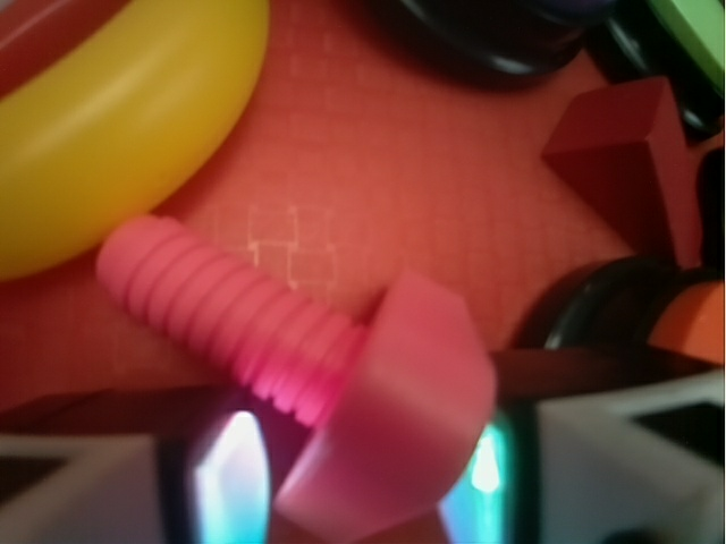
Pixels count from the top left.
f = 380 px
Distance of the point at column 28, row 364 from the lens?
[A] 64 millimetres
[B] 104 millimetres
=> A
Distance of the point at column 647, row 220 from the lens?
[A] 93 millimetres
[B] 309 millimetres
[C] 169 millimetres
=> A
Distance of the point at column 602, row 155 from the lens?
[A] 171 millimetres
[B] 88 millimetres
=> B
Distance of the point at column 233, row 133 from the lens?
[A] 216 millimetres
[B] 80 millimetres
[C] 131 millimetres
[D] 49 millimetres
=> B
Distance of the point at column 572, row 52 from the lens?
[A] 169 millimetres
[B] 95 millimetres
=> B
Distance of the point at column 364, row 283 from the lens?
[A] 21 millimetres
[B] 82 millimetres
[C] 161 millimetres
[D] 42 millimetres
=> B
